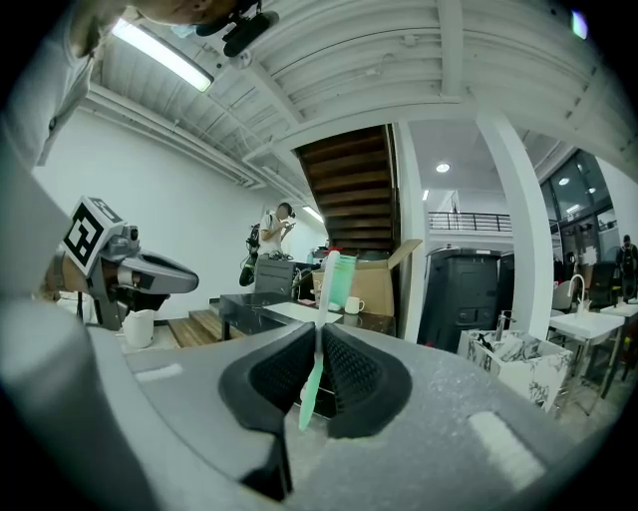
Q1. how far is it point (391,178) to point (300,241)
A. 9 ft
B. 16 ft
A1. A. 9 ft

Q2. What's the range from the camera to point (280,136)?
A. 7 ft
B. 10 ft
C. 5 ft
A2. C. 5 ft

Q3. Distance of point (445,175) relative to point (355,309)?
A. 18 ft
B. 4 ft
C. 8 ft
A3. A. 18 ft

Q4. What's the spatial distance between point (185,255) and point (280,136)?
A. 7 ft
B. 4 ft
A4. A. 7 ft

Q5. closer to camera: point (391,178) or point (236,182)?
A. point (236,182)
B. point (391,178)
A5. B. point (391,178)

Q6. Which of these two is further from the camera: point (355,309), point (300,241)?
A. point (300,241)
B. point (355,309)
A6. A. point (300,241)

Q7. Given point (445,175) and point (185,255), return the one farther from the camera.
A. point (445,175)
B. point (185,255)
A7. A. point (445,175)

